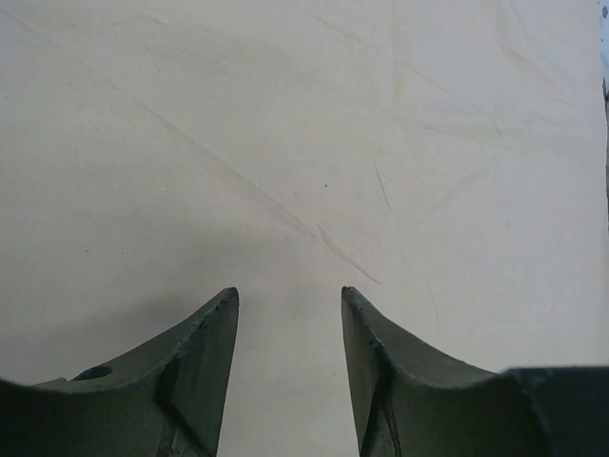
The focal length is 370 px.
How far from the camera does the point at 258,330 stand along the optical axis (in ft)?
0.68

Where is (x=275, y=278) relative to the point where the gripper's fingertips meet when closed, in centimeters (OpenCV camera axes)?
(-1.2, 0.3, 6.6)

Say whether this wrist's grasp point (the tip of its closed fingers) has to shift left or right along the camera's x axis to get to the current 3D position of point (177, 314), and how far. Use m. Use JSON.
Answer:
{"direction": "left", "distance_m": 0.059}

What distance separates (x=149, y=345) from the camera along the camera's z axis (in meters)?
0.09

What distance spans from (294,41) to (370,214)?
0.12 m

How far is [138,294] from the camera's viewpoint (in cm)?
17.9

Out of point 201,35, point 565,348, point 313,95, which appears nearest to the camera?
point 201,35

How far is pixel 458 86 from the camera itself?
0.956ft

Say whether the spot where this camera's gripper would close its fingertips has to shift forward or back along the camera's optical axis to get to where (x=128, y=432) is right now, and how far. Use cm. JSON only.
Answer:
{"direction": "back", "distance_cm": 9.2}

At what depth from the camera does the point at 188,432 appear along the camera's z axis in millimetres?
83

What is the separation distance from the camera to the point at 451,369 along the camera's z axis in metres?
0.07

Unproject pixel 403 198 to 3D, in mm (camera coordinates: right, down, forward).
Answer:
(66, -23, 262)

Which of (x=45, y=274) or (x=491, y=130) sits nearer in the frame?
(x=45, y=274)

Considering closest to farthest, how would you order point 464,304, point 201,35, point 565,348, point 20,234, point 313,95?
point 20,234
point 201,35
point 313,95
point 464,304
point 565,348

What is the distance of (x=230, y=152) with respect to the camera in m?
0.20

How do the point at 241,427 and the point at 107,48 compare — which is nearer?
the point at 107,48

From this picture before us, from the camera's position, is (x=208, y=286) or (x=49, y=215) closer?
(x=49, y=215)

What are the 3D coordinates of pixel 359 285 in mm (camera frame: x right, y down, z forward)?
(32, 35, 242)

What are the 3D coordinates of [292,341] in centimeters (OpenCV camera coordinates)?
(-1.1, 6.5, 21.9)

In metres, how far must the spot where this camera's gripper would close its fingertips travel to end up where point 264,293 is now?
0.07

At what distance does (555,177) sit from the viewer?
35.8 centimetres

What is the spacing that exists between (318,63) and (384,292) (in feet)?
0.51

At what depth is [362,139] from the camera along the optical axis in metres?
0.24

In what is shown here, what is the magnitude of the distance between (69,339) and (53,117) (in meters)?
0.10

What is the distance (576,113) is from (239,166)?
36.9 cm

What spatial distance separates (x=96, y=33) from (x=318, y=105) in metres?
0.12

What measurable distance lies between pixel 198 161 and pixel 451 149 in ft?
0.64
